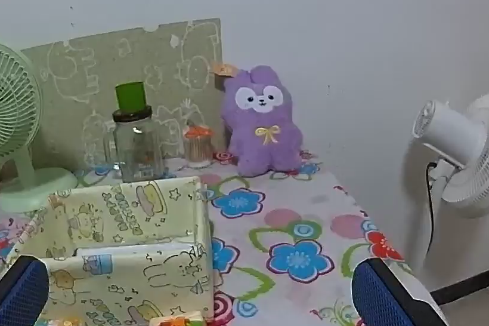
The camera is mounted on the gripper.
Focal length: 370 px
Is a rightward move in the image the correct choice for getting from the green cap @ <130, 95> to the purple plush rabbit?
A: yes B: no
A: yes
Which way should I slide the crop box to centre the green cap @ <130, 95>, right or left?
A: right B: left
B: left
